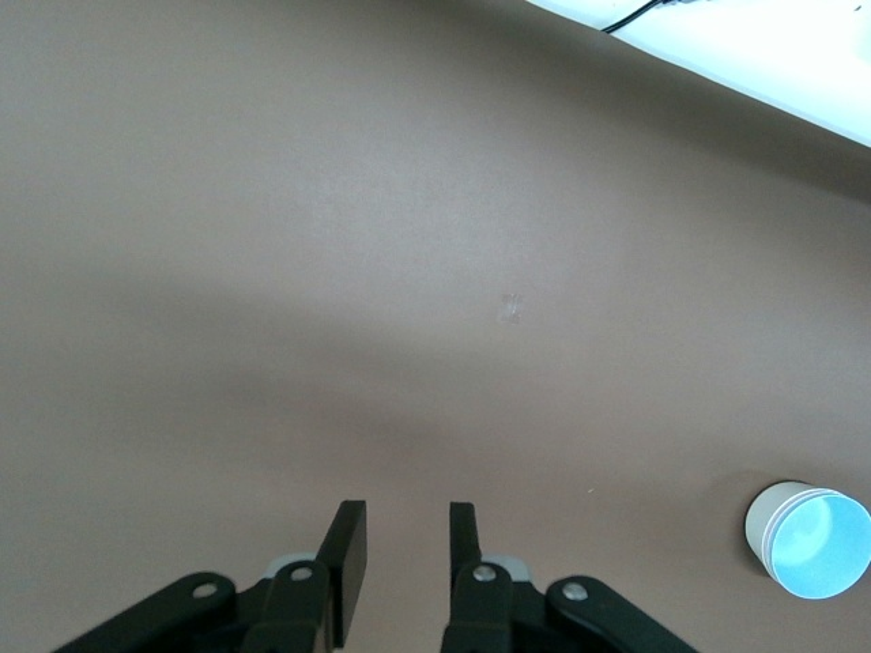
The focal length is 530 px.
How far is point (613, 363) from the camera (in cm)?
55.1
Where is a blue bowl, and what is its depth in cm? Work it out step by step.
Position in the image: (817, 544)
Edge pixels: (807, 484), (807, 599)
Apparent size = 599 - 484 = 115 px
True size: about 11.5 cm
Distance = focal length * true size / apparent size = 530 * 11.5 / 115 = 53.0 cm
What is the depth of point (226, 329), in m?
0.502
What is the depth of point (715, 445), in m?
0.580
